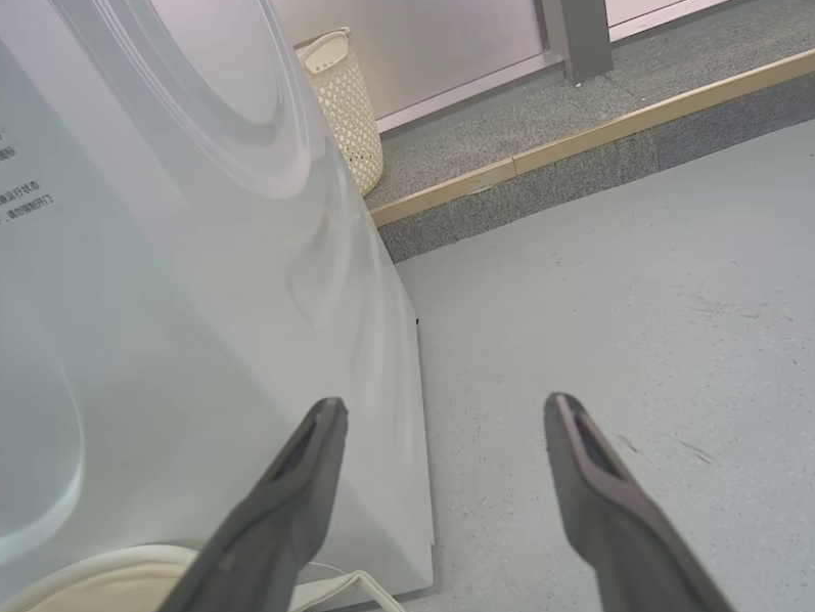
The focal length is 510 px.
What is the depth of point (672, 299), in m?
0.65
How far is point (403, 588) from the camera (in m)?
0.44
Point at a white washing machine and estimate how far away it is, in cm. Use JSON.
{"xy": [95, 280], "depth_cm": 22.8}
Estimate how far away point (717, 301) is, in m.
0.62
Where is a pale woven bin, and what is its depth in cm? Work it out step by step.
Pixel: (327, 55)
Edges: (320, 36), (382, 173)
Size in pixels = √((382 - 320)² + (173 - 36)²) = 150 px
Actual size ≈ 23.8 cm
Distance from the camera = focal length × actual size / size in pixels = 510 × 23.8 / 150 = 80.9 cm
